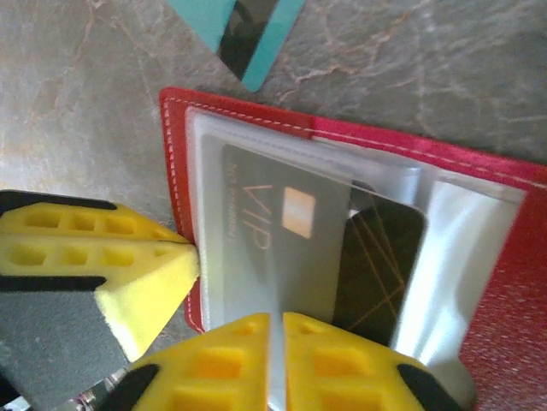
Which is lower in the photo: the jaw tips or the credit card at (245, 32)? The jaw tips are lower in the photo.
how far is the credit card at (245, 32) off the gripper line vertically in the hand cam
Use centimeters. Moving 7 centimeters up aligns it.
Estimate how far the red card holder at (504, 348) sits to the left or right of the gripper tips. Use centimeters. About 4 centimeters right.
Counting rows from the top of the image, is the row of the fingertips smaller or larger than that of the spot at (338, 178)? The row number is larger for the fingertips.
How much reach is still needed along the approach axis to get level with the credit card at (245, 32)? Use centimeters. Still 3 centimeters.
